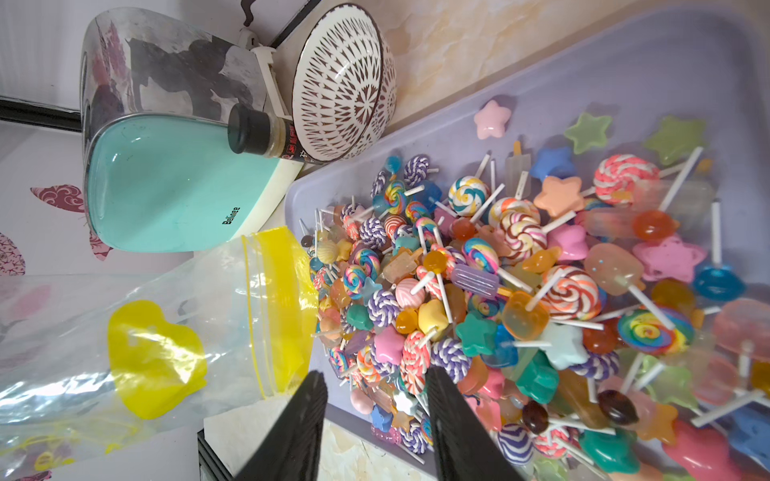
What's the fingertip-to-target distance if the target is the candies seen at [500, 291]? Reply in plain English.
Right now, the candies seen at [500, 291] is 10.3 centimeters from the gripper tips.
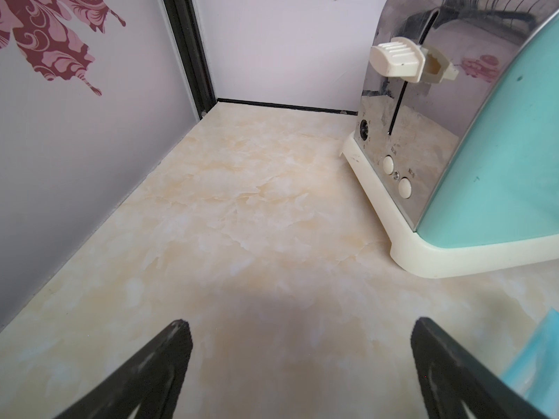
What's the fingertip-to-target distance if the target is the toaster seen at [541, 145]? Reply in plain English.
Right now, the toaster seen at [541, 145] is 14.7 centimeters from the gripper tips.
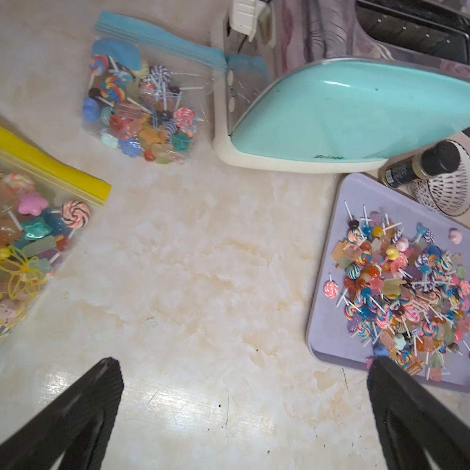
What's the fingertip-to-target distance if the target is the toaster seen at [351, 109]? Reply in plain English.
Right now, the toaster seen at [351, 109] is 21.7 centimeters from the gripper tips.
